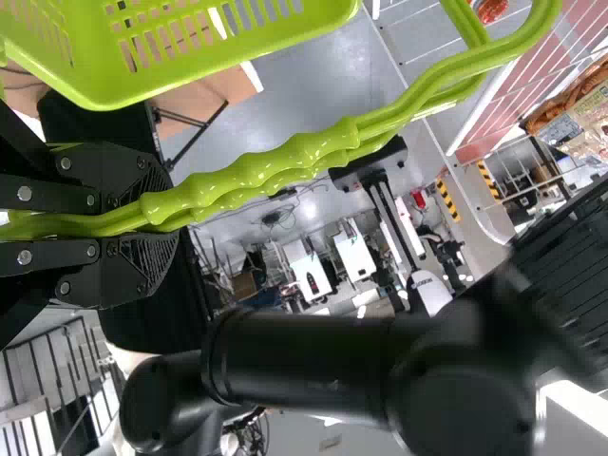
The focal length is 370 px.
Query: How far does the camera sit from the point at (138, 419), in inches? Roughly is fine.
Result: It's about 13 in away.
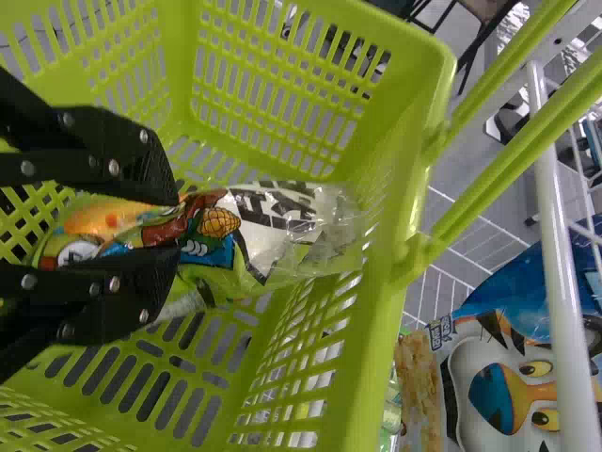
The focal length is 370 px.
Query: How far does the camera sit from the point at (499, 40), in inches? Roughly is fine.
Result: It's about 117 in away.
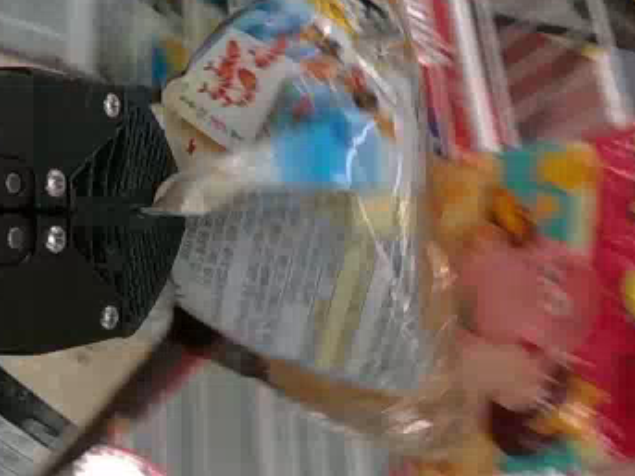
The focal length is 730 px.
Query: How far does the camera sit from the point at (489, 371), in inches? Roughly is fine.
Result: It's about 12 in away.
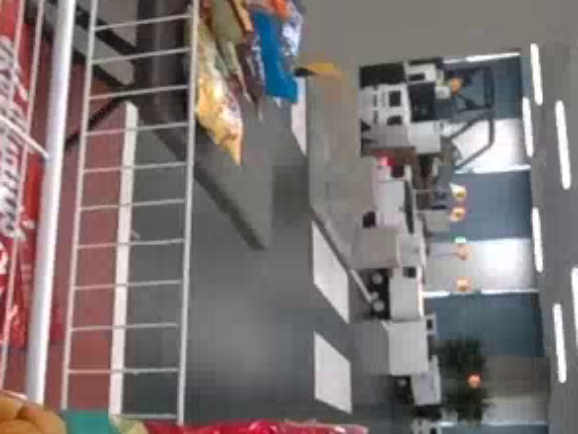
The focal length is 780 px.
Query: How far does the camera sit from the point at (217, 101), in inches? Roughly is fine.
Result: It's about 51 in away.
